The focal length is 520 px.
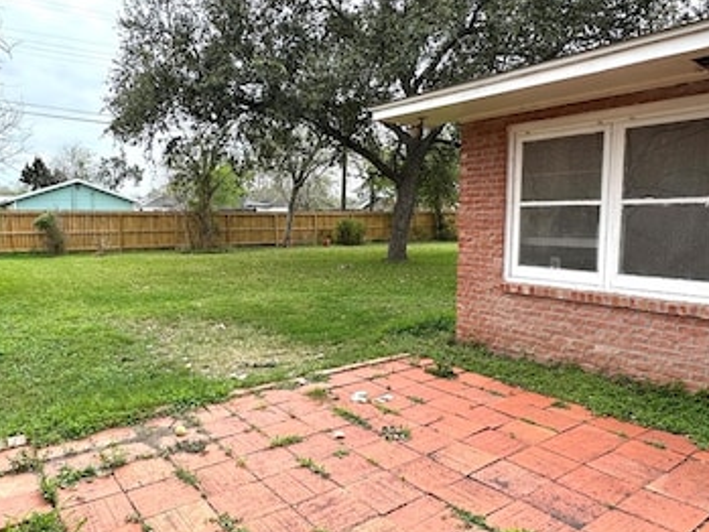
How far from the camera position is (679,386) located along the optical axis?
3610 millimetres

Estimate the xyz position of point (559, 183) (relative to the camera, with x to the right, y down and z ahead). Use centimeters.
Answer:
(159, -65, 423)

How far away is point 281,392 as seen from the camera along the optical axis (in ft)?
12.1

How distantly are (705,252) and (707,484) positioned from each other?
163 cm

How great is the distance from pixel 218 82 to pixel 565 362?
28.6 ft

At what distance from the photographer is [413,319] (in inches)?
236

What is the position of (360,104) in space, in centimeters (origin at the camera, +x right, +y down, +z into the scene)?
(7, -340, 1102)

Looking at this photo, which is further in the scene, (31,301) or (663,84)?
(31,301)

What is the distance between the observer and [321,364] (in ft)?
14.3

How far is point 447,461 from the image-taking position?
2.69 m

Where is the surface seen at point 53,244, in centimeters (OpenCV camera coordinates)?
(-881, -63, 1472)

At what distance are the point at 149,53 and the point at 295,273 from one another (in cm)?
546

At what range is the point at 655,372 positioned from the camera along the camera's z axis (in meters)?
3.75

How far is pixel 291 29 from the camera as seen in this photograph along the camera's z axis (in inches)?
425

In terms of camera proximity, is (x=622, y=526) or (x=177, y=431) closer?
(x=622, y=526)

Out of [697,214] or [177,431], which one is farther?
[697,214]

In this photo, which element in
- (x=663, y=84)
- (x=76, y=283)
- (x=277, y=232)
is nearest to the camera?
(x=663, y=84)

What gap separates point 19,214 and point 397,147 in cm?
1089

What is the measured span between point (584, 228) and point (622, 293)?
559mm

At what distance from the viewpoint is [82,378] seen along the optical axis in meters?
3.93

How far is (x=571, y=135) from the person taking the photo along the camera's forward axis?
4122 mm

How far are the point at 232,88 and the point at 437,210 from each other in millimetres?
13045

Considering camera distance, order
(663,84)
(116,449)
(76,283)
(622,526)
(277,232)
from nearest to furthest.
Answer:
(622,526), (116,449), (663,84), (76,283), (277,232)
